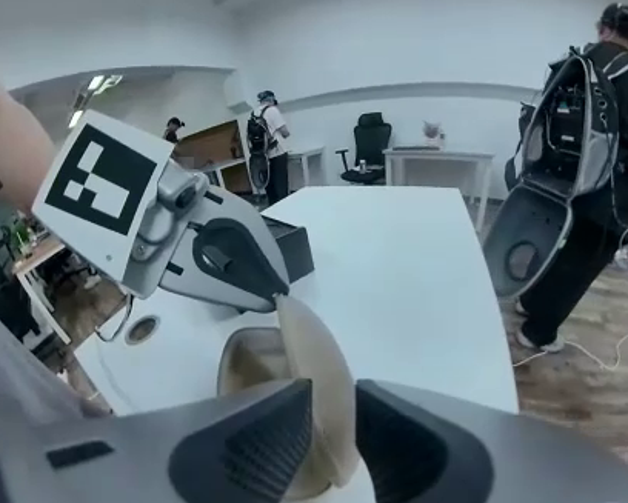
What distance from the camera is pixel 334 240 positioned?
492 mm

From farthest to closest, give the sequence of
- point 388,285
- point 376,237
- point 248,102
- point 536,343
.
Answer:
point 248,102 > point 536,343 > point 376,237 > point 388,285

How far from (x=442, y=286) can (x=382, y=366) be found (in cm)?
16.6

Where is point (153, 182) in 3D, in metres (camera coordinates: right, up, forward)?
(-0.106, 0.046, 0.134)

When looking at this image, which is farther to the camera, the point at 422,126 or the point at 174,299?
the point at 422,126

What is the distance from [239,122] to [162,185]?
4.048 m

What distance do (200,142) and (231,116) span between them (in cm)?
69.3

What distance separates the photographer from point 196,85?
3.120m

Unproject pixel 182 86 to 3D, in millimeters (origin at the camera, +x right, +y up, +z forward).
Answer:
(-2182, 2704, 3125)

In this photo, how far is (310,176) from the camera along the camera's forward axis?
3.237m

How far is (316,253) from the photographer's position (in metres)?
0.455

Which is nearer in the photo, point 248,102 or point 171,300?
point 171,300

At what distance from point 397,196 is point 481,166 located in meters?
2.406

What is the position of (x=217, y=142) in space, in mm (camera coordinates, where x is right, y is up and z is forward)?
(-1617, 1829, 3576)

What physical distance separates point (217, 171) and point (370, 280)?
3632 millimetres

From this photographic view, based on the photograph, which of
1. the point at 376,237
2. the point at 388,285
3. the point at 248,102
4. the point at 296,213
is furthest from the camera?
the point at 248,102

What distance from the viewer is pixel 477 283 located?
30.2 centimetres

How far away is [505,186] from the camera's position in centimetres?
225.2

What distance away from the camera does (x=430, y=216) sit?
0.539 meters

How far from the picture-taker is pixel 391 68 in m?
2.210

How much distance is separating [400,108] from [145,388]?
10.446 ft

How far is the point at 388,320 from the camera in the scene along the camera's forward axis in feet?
0.917

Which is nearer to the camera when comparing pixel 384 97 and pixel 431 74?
pixel 431 74
